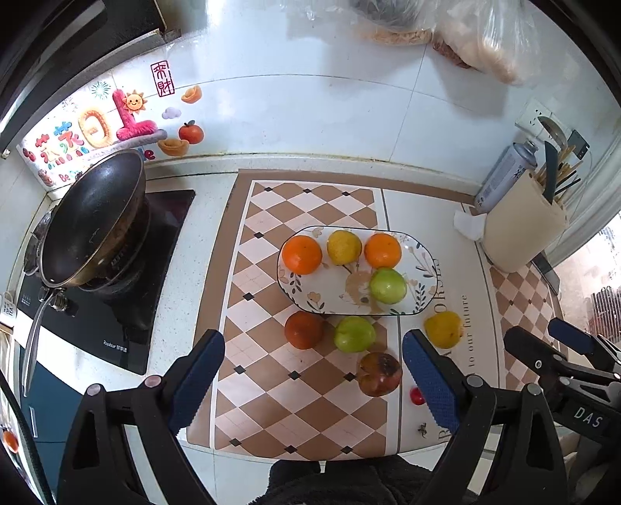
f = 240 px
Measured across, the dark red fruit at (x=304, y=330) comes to 0.06m.
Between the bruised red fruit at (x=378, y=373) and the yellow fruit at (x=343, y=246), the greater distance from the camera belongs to the yellow fruit.
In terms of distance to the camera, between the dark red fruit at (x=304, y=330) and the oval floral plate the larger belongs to the oval floral plate.
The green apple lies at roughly 0.34m from the camera.
